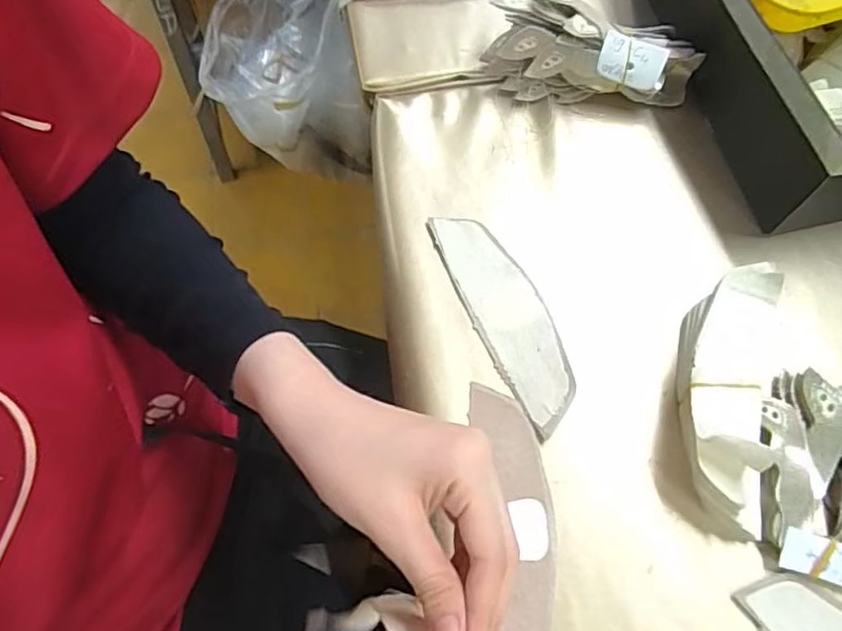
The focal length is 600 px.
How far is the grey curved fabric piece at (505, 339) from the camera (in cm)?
43.7
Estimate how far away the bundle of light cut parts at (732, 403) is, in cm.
38.0
